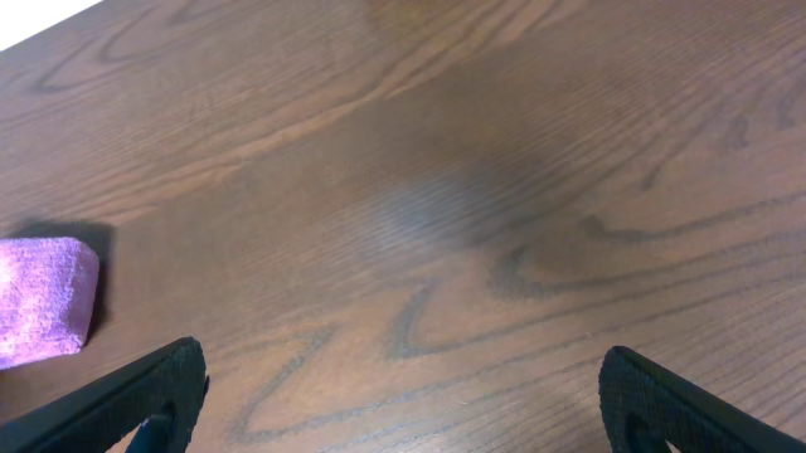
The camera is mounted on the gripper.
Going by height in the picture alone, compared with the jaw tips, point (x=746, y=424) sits lower.
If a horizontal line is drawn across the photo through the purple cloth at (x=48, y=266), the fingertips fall below it.
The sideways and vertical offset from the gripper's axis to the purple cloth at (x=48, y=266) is 302 mm to the left and 105 mm down.
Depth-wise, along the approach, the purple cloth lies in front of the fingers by 226 mm.
